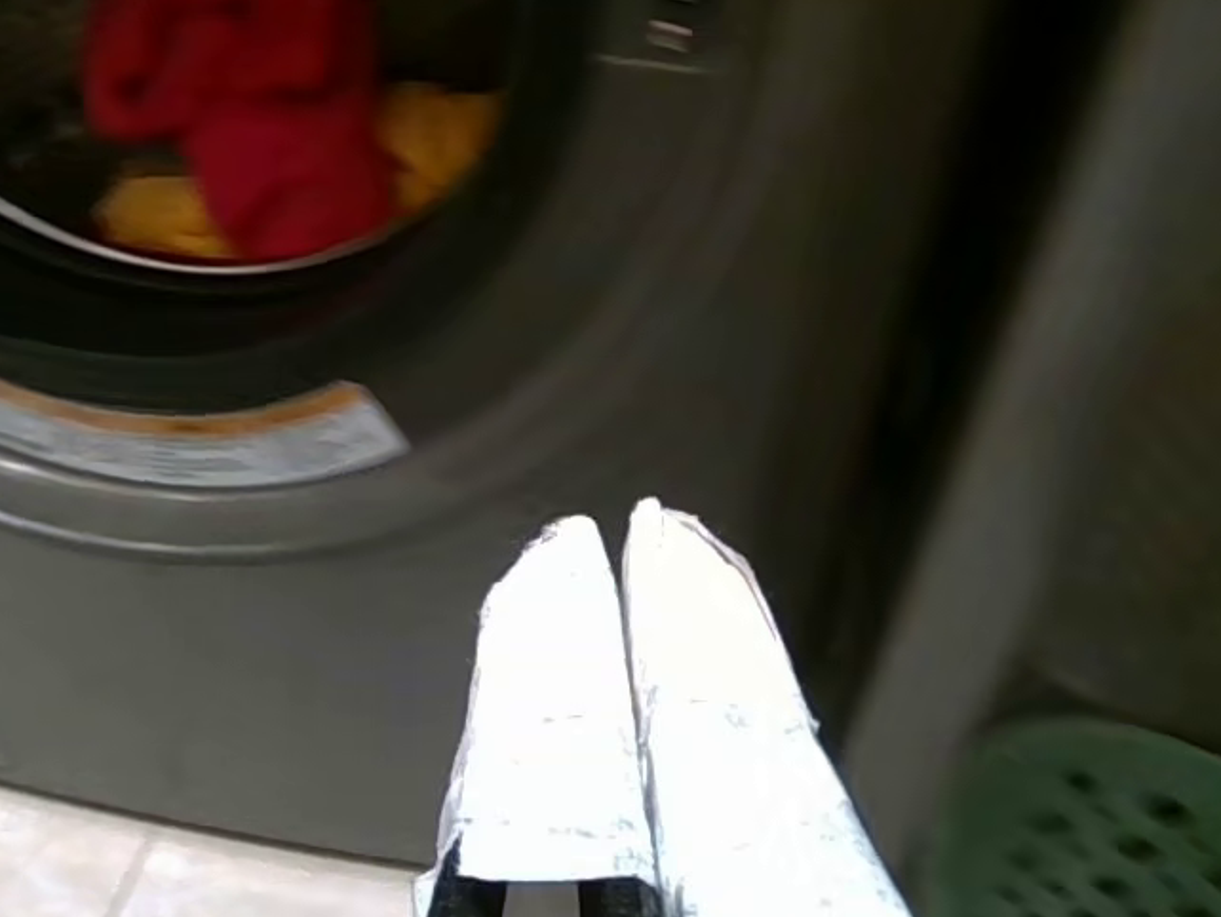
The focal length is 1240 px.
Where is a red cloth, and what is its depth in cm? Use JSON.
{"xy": [234, 77], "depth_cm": 63.5}
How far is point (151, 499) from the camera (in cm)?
59.0
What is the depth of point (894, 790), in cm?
61.3
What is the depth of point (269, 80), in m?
0.629
